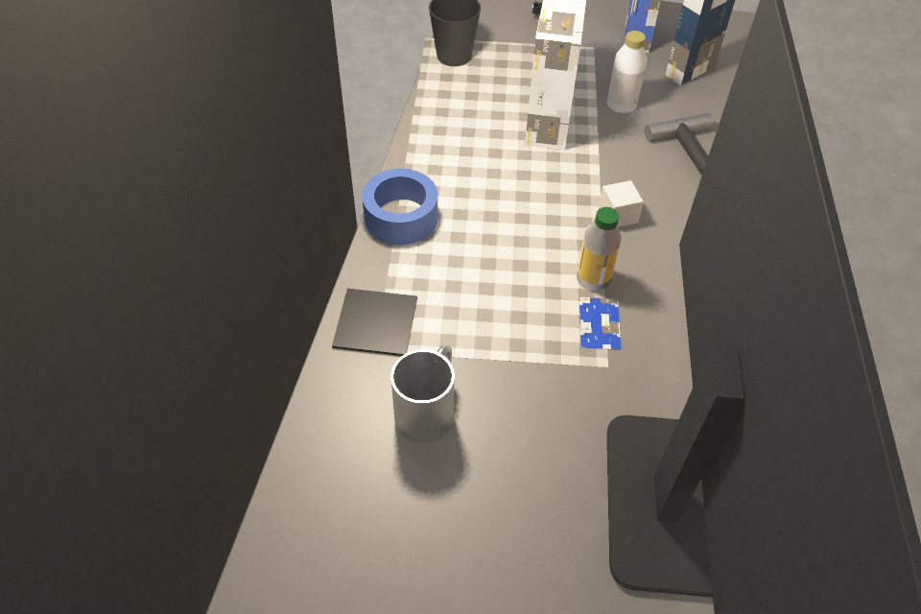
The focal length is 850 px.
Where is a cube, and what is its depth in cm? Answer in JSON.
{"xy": [623, 201], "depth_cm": 124.5}
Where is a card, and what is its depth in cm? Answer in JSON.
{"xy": [600, 323], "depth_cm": 116.6}
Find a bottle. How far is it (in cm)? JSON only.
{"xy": [600, 250], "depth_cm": 113.5}
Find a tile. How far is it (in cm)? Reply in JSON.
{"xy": [375, 321], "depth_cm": 115.7}
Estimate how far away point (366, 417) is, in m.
1.07
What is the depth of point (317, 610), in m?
0.92
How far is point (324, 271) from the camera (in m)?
2.13
